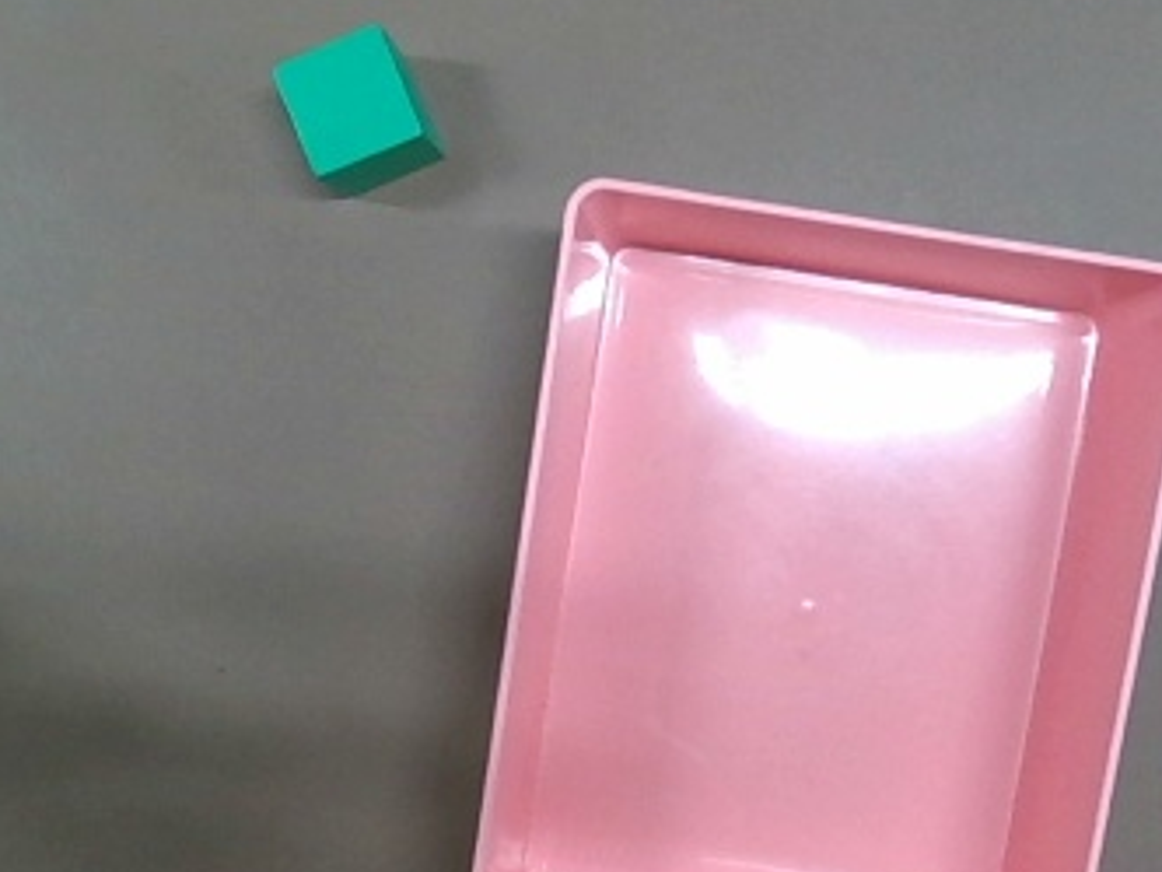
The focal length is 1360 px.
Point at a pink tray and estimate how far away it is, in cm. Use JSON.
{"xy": [852, 464], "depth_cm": 60.9}
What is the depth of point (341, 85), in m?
0.56
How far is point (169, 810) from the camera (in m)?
0.64
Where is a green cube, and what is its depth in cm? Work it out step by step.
Position in the image: (362, 120)
Edge pixels: (328, 44), (386, 179)
Size in the image = sqrt((386 - 328)**2 + (179 - 44)**2) = 147 px
Actual size ~ 5.8 cm
Depth = focal length * actual size / size in the image = 1360 * 5.8 / 147 = 53.7 cm
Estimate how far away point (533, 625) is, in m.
0.57
